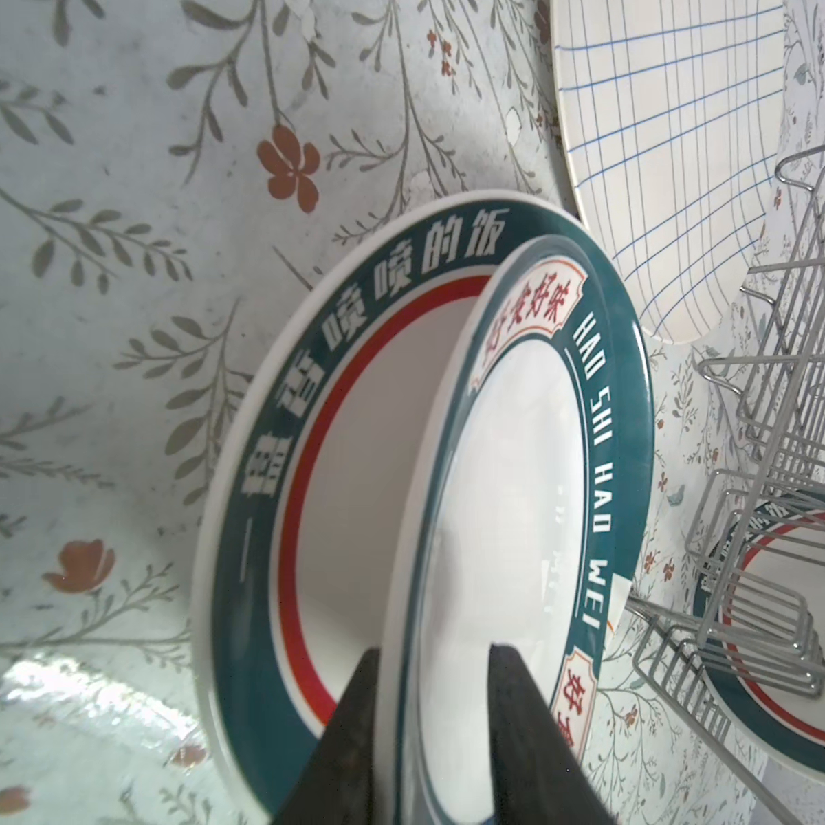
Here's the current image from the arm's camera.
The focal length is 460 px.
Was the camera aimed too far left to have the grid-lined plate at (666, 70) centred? yes
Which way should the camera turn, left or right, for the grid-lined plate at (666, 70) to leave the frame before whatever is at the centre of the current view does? left
